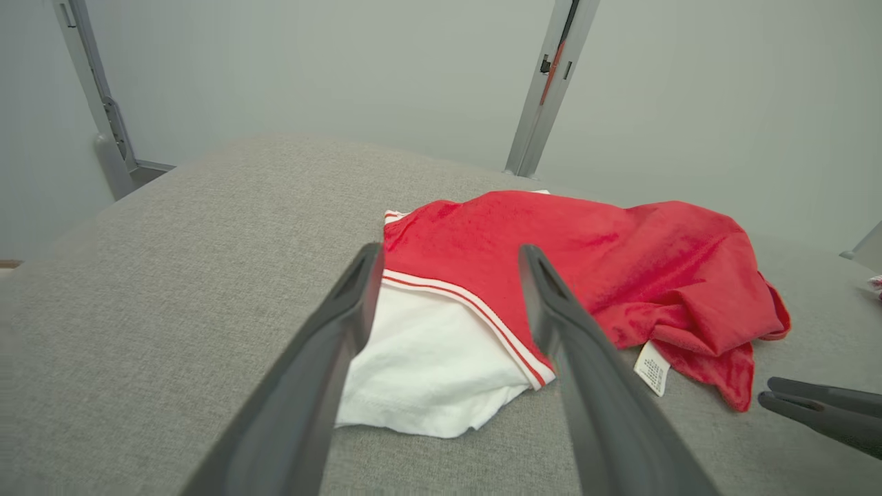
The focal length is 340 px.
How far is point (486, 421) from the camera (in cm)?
20.6
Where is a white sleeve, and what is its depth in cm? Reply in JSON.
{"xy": [427, 359], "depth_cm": 20.2}
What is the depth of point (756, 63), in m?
0.653
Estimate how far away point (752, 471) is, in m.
0.206
